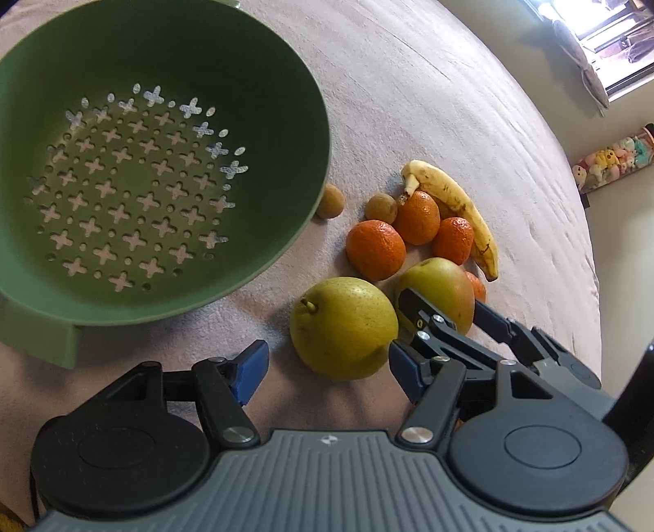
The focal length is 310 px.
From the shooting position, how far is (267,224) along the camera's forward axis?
0.155 m

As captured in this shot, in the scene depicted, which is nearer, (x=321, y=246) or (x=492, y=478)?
(x=492, y=478)

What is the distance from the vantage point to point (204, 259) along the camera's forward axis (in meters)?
0.169

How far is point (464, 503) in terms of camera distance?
0.040 metres

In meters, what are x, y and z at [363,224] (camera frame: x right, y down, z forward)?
(0.024, -0.035, 0.216)

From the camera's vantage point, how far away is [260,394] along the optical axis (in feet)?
0.551

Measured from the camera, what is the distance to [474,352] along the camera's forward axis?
14.7 cm

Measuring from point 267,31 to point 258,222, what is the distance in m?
0.121

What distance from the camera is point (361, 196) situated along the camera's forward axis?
0.831 ft

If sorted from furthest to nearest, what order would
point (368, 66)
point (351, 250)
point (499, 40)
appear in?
point (499, 40) → point (368, 66) → point (351, 250)

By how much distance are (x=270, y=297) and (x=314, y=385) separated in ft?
0.208

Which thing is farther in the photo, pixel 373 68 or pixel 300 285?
pixel 373 68

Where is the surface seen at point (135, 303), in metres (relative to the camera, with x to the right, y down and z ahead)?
(-0.100, 0.015, 0.134)

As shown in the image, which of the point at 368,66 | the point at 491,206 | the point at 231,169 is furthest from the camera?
the point at 491,206

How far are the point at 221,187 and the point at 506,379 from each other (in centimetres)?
18.9

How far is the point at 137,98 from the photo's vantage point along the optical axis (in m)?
0.162

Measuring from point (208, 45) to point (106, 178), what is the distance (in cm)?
10.8

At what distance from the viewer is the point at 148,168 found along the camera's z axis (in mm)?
164

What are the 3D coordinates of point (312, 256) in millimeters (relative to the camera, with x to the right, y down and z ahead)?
(-12, -12, 212)

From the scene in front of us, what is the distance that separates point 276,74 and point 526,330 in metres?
0.244

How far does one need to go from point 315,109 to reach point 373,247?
0.334 feet

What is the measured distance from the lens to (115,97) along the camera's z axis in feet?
0.491

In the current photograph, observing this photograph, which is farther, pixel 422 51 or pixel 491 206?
pixel 422 51
